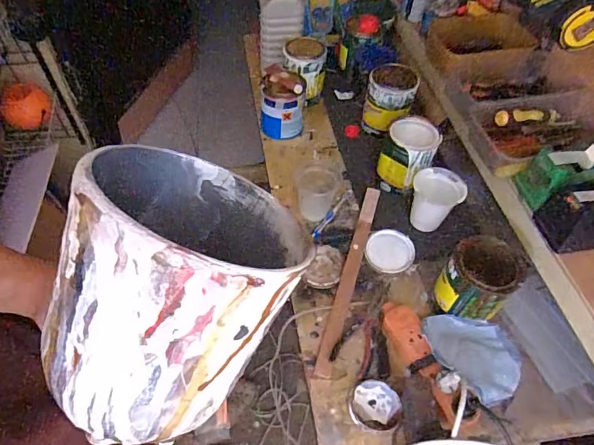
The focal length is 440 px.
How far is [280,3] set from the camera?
1.026m

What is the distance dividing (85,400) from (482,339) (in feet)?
2.394

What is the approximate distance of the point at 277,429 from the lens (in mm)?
1264

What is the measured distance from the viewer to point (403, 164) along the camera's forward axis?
86.0cm

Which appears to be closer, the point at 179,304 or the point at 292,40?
the point at 179,304

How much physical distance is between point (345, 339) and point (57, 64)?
1243 mm

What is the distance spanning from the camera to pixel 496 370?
2.351 feet

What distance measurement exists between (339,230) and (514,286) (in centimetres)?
32.6

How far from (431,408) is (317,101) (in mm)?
747

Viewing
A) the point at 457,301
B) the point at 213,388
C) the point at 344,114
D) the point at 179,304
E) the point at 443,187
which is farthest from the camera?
the point at 344,114

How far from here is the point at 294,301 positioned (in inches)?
30.25

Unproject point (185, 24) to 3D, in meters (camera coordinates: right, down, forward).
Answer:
(-0.329, -0.578, 1.266)

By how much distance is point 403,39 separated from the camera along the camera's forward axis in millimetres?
1085

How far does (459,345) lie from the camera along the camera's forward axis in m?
0.738

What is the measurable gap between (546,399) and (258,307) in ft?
2.451

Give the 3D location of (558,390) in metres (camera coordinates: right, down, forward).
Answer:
(0.409, 0.265, 0.715)

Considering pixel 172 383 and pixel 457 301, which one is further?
pixel 457 301

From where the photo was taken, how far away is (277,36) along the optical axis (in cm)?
108.8

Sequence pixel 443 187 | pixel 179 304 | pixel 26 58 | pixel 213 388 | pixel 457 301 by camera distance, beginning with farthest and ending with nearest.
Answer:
1. pixel 26 58
2. pixel 443 187
3. pixel 457 301
4. pixel 213 388
5. pixel 179 304

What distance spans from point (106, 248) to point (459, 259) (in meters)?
0.673

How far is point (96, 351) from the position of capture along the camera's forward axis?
126 millimetres

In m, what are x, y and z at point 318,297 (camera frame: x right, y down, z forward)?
(0.036, 0.132, 0.771)

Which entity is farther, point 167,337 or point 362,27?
point 362,27
